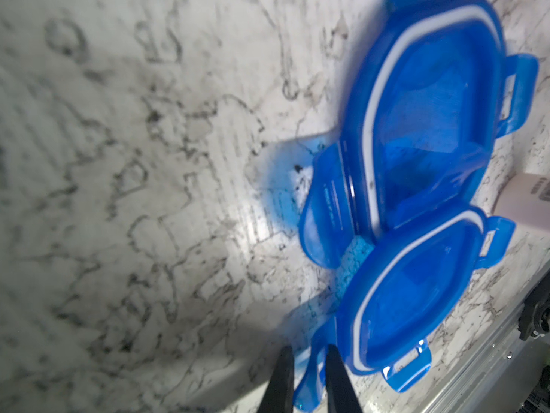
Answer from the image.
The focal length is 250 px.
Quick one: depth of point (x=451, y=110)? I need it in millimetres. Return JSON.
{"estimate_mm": 88}
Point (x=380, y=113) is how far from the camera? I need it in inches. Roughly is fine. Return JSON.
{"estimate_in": 3}
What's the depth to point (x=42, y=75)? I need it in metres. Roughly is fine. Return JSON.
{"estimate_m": 0.04}
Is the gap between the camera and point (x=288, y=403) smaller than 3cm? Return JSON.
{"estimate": false}
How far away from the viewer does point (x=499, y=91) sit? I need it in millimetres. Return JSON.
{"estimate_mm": 90}
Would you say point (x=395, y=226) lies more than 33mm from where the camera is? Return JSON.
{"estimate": true}
